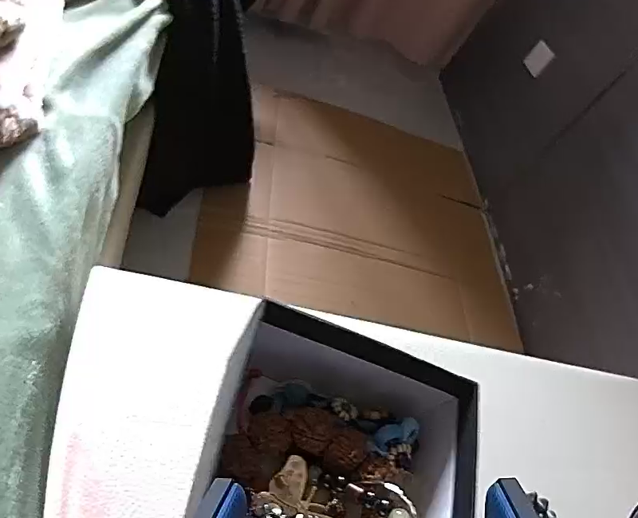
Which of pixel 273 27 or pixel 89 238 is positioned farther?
pixel 273 27

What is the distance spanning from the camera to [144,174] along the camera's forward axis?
71.0cm

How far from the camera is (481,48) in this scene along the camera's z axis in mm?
1389

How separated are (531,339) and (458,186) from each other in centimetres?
46.7

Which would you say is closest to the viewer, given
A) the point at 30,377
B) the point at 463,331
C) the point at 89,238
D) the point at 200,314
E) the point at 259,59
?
the point at 30,377

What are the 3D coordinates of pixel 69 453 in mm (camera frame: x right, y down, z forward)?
(-105, 74, 173)

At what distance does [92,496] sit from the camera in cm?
16.6

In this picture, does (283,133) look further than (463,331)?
Yes

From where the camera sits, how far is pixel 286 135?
3.593 feet

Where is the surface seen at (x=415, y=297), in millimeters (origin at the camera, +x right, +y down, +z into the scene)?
(185, 73, 937)

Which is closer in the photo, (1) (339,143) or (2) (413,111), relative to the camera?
(1) (339,143)

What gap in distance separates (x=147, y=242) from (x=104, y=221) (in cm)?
47.2

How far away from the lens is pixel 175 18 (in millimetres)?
474

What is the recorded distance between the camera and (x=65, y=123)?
28.9 centimetres

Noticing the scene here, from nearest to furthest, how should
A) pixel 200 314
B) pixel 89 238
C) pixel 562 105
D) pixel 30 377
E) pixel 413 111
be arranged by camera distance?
pixel 30 377 < pixel 200 314 < pixel 89 238 < pixel 562 105 < pixel 413 111

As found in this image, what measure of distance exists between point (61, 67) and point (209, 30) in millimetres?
257

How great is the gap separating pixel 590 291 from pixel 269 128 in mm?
759

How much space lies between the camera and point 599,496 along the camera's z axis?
0.858 feet

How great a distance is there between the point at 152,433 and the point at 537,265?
3.175 ft

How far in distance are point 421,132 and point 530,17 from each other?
0.479 metres

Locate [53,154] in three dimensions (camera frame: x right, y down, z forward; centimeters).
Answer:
(-16.5, -7.2, 27.2)

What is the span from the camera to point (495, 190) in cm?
119.6

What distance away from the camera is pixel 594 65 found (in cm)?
93.5
